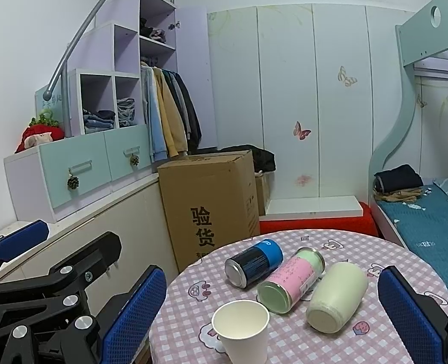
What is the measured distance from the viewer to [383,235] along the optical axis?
1.341 m

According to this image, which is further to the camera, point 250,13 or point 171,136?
point 250,13

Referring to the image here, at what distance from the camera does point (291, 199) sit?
1881 millimetres

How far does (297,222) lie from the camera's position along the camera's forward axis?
1.553 metres

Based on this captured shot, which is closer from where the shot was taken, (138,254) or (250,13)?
(138,254)

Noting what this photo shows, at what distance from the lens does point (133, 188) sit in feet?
4.013

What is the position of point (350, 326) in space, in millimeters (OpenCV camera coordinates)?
(189, 226, 331)

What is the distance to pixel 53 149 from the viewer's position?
2.765ft

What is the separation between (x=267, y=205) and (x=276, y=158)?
34.0cm

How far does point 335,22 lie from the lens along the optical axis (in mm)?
1490

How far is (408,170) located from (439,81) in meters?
0.759

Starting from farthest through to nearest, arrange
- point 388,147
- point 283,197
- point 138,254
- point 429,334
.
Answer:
point 283,197, point 388,147, point 138,254, point 429,334

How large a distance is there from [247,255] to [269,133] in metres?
1.447

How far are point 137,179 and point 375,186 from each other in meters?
1.473

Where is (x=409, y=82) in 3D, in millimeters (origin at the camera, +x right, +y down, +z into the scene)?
(1255, -725, 1412)

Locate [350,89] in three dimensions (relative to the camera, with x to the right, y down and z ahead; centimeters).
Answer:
(84.4, -65.4, 159.2)

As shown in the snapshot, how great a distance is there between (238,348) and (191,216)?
1087mm

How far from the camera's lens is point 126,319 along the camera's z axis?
0.269 ft

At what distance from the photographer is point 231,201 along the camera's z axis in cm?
125.9

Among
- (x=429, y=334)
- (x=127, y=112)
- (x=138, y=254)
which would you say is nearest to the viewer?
(x=429, y=334)

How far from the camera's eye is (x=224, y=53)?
176.8 centimetres

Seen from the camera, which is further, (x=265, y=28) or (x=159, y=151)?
(x=265, y=28)

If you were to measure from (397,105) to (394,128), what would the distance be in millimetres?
176
